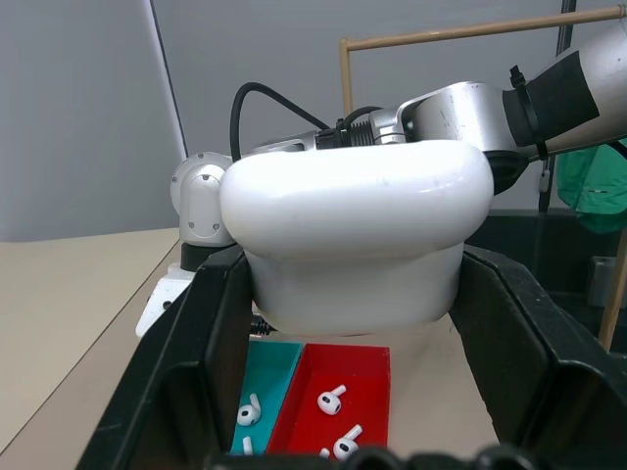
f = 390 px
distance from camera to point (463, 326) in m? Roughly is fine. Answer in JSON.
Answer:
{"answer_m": 0.09}
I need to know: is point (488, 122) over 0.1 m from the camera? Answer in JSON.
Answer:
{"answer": true}
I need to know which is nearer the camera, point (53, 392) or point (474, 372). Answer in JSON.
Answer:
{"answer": "point (474, 372)"}
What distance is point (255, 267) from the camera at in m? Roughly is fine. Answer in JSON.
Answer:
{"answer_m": 0.09}
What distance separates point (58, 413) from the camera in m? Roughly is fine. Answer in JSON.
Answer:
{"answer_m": 0.33}
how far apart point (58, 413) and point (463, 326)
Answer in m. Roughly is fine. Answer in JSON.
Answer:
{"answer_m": 0.38}
